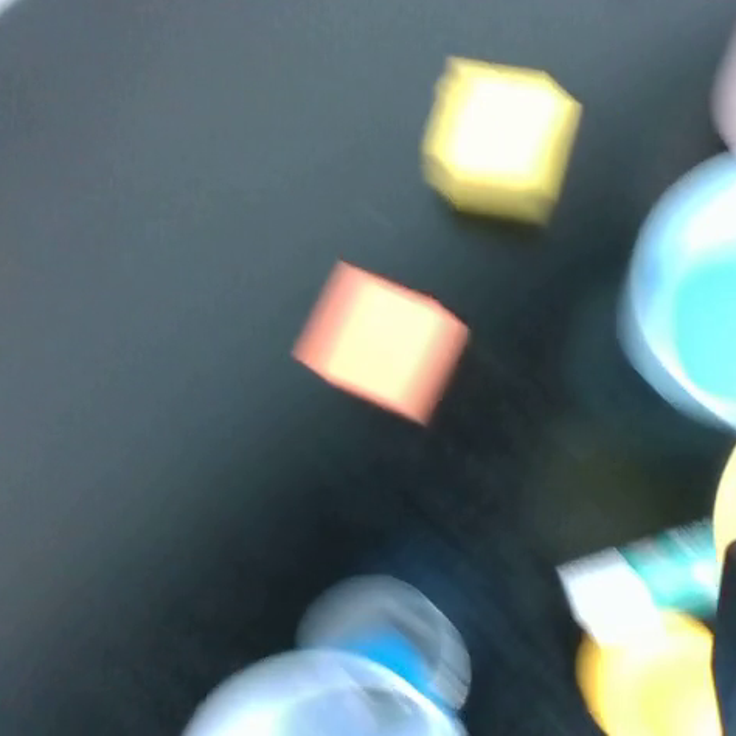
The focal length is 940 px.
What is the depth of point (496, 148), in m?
0.317
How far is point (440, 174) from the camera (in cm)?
34.8
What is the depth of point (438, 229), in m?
0.352
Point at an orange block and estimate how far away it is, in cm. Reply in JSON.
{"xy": [382, 340], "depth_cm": 29.8}
